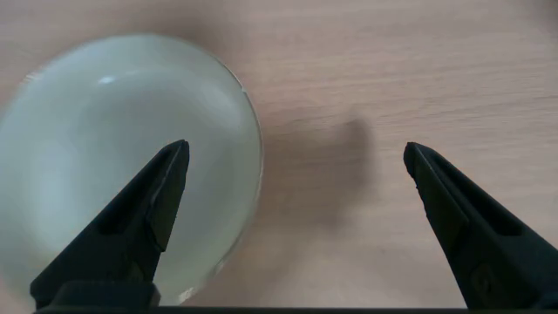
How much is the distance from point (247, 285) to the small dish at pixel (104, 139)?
Around 10.1cm.
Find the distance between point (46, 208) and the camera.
Around 13.8cm.
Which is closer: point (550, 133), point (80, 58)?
Point (550, 133).
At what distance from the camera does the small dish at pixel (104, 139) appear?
Around 14.3cm.
